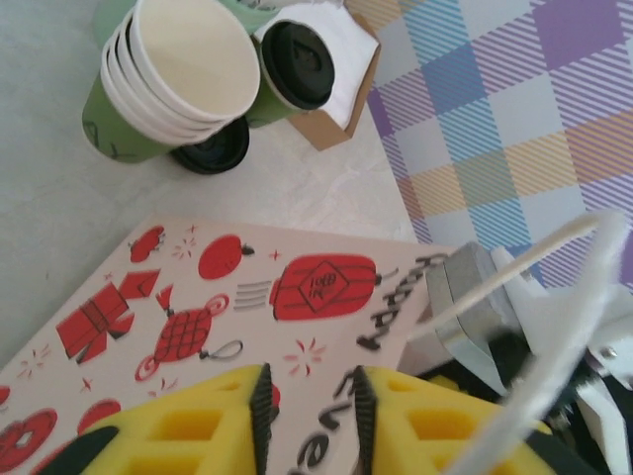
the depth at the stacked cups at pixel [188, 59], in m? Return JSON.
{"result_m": 0.279}
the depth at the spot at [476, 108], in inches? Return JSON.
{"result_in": 25.1}
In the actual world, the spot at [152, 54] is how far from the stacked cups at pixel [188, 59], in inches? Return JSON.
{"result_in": 1.0}
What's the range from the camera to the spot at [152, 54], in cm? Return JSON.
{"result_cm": 26.3}
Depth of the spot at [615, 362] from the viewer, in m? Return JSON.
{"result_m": 0.102}
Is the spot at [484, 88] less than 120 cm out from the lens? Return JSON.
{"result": true}
